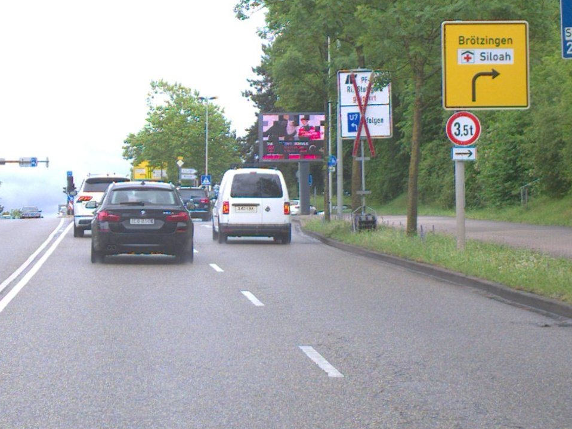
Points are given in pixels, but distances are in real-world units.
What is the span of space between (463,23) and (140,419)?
23119mm

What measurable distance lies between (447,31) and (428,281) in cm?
1140

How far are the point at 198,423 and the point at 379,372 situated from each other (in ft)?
12.2

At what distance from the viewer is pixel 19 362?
54.3ft

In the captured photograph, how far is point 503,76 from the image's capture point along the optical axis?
35350 millimetres

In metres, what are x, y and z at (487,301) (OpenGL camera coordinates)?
(2.47, -1.06, -25.34)

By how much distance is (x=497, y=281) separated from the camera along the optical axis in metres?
28.8

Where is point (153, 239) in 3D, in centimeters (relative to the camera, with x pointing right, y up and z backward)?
(-230, -44, -3551)

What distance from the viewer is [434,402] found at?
14.1 metres

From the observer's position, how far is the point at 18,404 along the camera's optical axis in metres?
13.6

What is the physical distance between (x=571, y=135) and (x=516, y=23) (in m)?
30.7

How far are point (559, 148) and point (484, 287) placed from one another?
4048 centimetres

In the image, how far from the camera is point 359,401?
14.3 m

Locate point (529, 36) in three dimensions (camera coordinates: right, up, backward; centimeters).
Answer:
(419, 305, -3541)

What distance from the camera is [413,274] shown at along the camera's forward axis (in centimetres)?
3131

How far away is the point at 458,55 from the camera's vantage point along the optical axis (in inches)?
1379

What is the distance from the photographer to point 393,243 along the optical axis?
4069 cm
